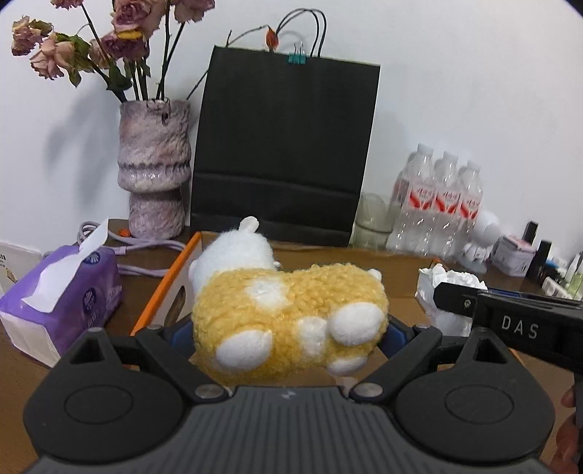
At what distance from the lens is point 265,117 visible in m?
0.363

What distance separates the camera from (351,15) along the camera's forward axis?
367 mm

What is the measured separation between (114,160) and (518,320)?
2.152 feet

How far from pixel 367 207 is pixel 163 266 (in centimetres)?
37.6

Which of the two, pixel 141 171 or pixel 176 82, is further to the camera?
pixel 176 82

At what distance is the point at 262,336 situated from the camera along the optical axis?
98 mm

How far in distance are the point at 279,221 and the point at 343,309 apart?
0.325 metres

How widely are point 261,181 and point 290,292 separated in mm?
310

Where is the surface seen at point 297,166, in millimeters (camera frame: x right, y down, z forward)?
(11, -114, 388)

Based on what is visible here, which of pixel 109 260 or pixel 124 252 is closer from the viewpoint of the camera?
pixel 109 260

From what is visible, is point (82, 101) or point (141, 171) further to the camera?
point (82, 101)

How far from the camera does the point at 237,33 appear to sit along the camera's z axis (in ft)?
1.257

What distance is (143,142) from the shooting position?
0.350 metres

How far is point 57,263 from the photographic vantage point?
0.631 feet

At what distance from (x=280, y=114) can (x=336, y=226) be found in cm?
19.1

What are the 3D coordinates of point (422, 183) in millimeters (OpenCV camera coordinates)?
(248, -115, 457)

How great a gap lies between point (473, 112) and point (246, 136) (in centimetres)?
48.1

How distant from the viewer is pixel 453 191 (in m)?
0.461

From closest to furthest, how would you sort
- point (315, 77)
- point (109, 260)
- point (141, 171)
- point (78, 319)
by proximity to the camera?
point (78, 319) → point (109, 260) → point (315, 77) → point (141, 171)

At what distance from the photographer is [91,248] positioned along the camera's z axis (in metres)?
0.209

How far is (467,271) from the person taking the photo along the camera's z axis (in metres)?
0.509

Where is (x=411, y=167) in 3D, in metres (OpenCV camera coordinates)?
(0.230, -0.146, 0.465)

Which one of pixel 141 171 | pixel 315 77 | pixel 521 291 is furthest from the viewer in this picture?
pixel 521 291
